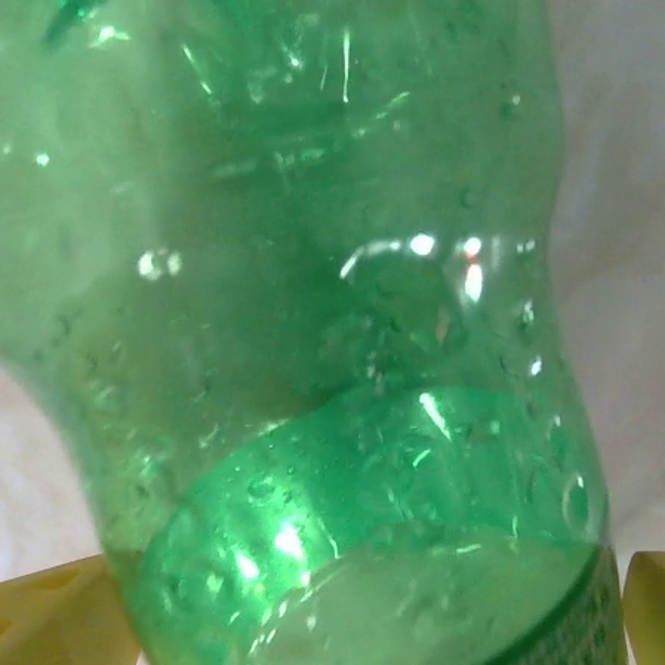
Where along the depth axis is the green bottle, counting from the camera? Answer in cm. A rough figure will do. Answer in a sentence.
From the lens, the green bottle is about 9 centimetres away.

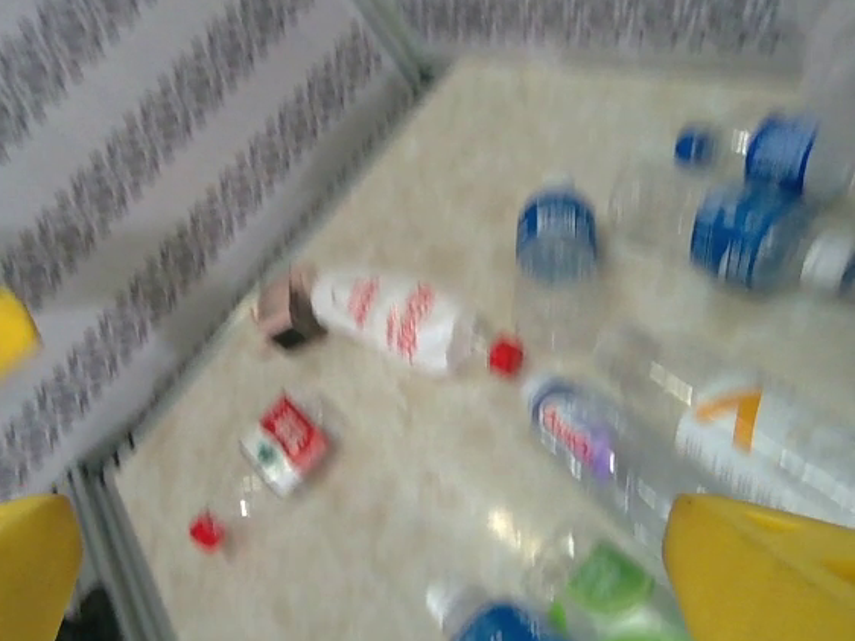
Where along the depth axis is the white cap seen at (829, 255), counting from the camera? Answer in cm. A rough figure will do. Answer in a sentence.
From the lens, the white cap seen at (829, 255) is about 36 centimetres away.

